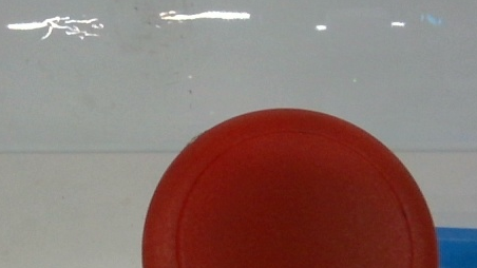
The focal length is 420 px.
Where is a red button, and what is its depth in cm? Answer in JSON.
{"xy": [289, 256], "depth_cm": 6.1}
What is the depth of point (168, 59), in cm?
49.2
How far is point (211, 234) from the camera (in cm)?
6.1
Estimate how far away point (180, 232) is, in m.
0.061
